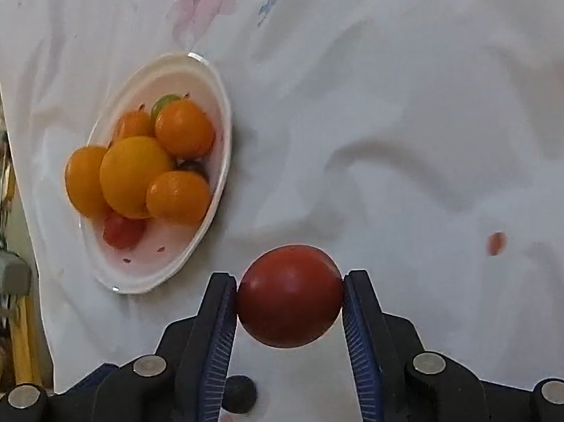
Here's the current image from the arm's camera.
**Give your best guess for how wide the firm orange seen at (184, 129) is.
(A) 3.8 centimeters
(B) 2.3 centimeters**
A

